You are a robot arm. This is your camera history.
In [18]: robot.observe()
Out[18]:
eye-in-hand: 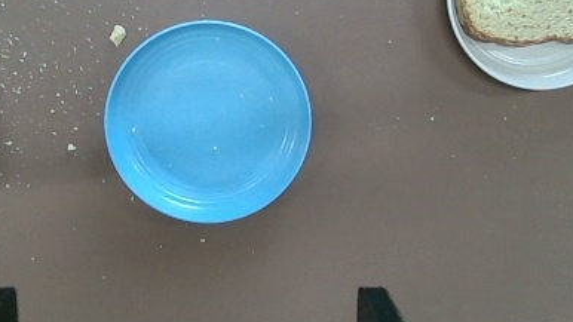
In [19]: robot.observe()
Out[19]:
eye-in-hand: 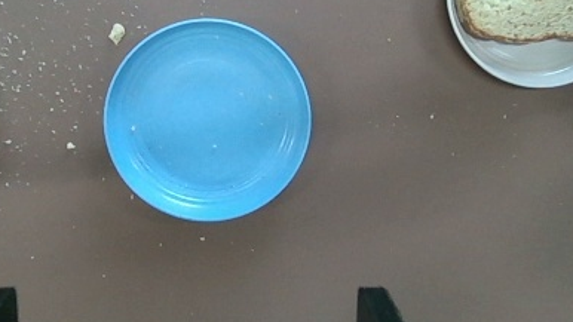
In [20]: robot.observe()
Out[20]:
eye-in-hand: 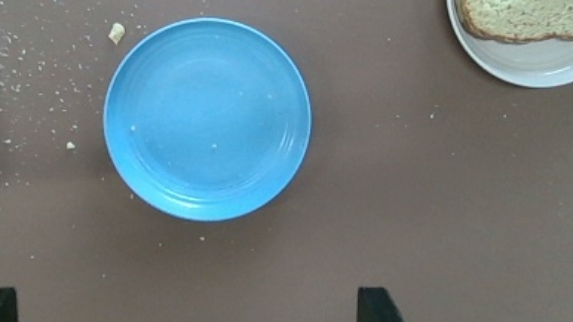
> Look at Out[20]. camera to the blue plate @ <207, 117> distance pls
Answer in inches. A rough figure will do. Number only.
22
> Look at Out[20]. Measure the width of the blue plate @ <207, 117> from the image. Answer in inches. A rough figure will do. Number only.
8
